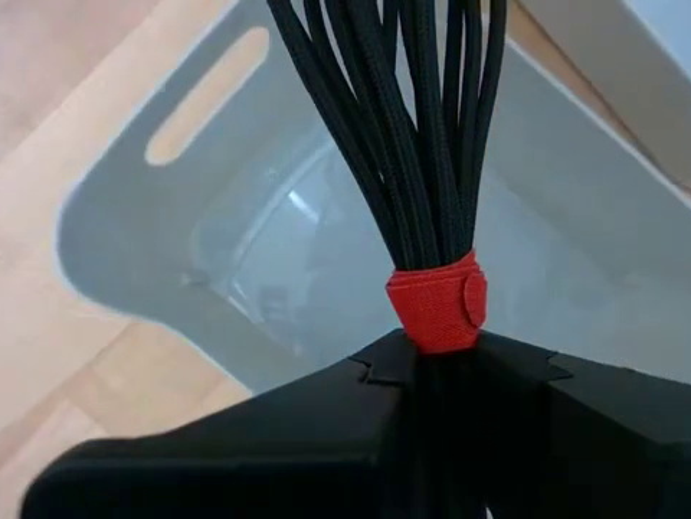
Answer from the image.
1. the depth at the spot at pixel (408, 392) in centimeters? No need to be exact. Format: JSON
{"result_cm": 6}
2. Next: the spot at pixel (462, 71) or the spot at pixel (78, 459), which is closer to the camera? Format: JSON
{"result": "spot at pixel (78, 459)"}
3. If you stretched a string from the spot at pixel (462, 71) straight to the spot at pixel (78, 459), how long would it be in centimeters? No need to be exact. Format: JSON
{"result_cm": 9}
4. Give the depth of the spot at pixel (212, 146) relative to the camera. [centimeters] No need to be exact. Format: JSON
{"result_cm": 18}
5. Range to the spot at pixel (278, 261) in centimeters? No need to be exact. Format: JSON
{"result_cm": 21}
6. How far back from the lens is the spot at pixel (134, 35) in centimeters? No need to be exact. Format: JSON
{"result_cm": 21}
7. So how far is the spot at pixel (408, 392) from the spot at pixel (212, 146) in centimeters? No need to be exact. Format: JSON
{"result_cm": 15}
